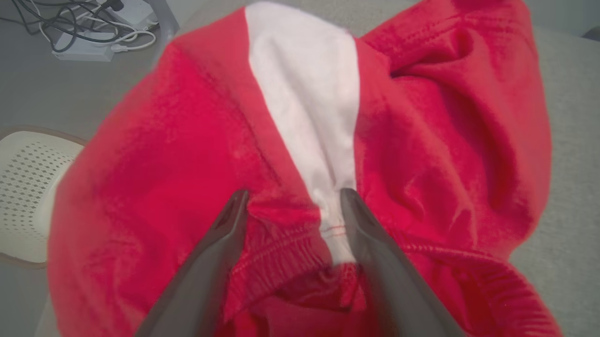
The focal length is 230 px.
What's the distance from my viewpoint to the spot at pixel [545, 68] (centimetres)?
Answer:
Around 19.5 centimeters.
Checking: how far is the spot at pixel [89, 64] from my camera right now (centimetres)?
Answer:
The camera is 65.5 centimeters from the spot at pixel [89, 64].
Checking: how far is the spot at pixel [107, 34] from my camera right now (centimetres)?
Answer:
That's 65.9 centimeters.
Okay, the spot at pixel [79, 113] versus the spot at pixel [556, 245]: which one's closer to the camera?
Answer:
The spot at pixel [556, 245] is the nearer one.
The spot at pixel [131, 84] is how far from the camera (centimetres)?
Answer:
Close to 62.2 centimeters.
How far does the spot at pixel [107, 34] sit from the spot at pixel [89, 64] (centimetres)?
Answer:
About 10.5 centimeters apart.
